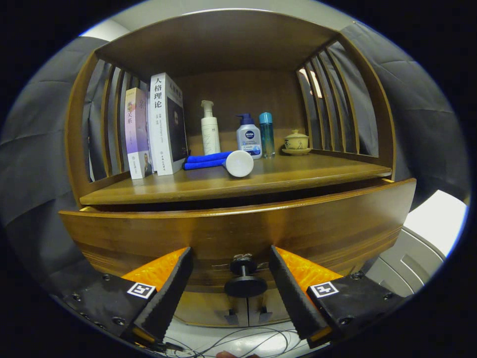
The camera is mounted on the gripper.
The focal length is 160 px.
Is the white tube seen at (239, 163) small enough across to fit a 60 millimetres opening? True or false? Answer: True
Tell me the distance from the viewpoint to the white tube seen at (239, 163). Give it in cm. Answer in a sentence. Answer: The white tube seen at (239, 163) sits 21.2 centimetres from the camera.
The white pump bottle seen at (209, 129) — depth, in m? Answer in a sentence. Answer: Seen from the camera, the white pump bottle seen at (209, 129) lies at a depth of 0.398 metres.
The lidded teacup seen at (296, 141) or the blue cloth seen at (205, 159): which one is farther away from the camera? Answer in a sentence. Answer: Depth comparison of the lidded teacup seen at (296, 141) and the blue cloth seen at (205, 159): the farther is the lidded teacup.
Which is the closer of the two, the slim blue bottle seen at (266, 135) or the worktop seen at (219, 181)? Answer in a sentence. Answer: In this photo, of the slim blue bottle seen at (266, 135) and the worktop seen at (219, 181), the one closer to the camera is the worktop.
